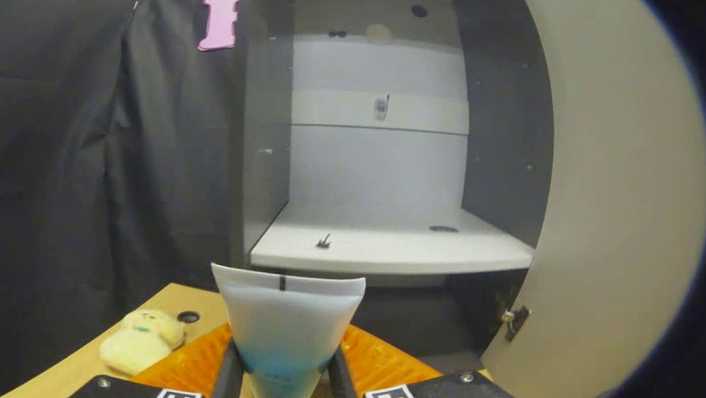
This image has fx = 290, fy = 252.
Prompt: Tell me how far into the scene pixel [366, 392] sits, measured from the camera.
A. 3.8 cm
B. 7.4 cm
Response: B.

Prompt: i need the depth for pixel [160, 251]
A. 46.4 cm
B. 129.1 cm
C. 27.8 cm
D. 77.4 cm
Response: D.

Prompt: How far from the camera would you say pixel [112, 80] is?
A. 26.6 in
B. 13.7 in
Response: A.

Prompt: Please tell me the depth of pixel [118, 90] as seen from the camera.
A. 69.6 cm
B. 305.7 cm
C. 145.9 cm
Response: A.

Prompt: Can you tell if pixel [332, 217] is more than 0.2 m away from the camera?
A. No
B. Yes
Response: B.

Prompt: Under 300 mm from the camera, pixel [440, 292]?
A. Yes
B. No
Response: B.

